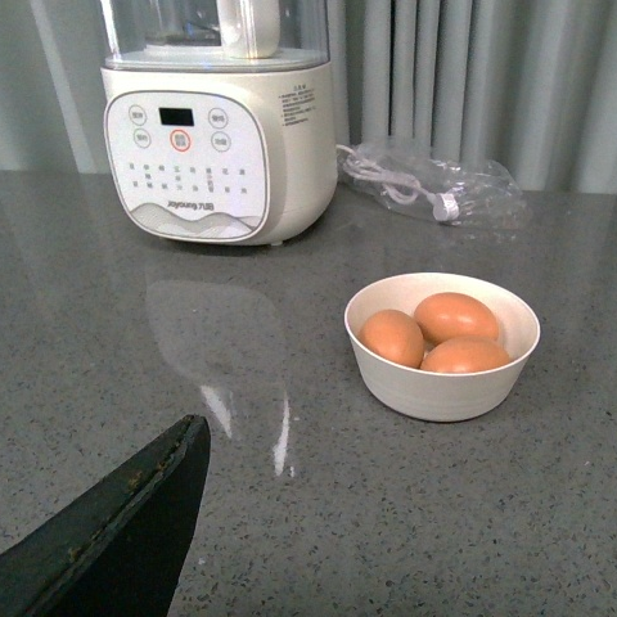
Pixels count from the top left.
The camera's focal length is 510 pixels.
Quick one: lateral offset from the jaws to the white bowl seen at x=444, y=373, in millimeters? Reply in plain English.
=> The TCP must translate sideways to align with the white bowl, by 32 millimetres right.
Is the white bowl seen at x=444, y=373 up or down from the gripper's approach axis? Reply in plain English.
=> In gripper coordinates, the vertical direction toward the white bowl seen at x=444, y=373 is down.
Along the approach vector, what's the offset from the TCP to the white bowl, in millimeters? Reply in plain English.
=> The remaining forward travel before the fingers are even with the white bowl is 141 millimetres.
